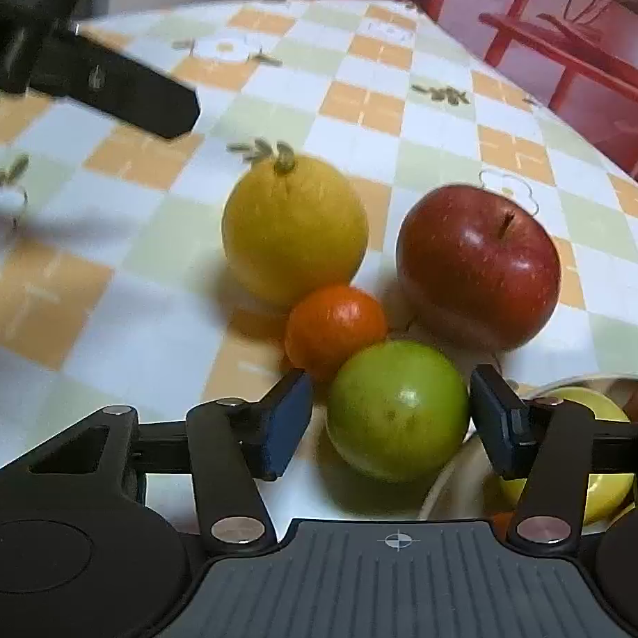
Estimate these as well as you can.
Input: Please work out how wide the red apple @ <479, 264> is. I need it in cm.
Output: 6.6
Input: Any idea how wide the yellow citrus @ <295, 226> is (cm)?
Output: 5.3
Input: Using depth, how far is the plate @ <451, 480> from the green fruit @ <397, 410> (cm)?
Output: 3.0
